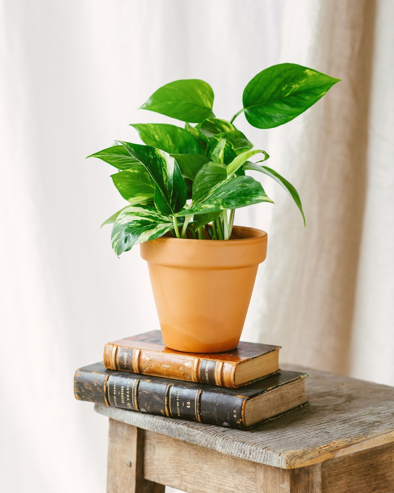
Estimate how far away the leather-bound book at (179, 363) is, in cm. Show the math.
Edge pixels: (104, 347), (278, 369)
Real span ~ 21.5 cm
Span in pixels = sqrt((278 - 104)**2 + (369 - 347)**2) = 175 px
Focal length ~ 1420 px
Depth = focal length * real span / span in pixels = 1420 * 21.5 / 175 = 174.5 cm
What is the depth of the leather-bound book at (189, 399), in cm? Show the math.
Edge pixels: (75, 392), (307, 401)
Real span ~ 28.1 cm
Span in pixels = sqrt((307 - 75)**2 + (401 - 392)**2) = 232 px
Depth = focal length * real span / span in pixels = 1420 * 28.1 / 232 = 172.0 cm
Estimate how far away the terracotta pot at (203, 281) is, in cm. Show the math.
Edge pixels: (140, 249), (266, 249)
Real span ~ 15.4 cm
Span in pixels = 266 - 140 = 126 px
Depth = focal length * real span / span in pixels = 1420 * 15.4 / 126 = 173.6 cm
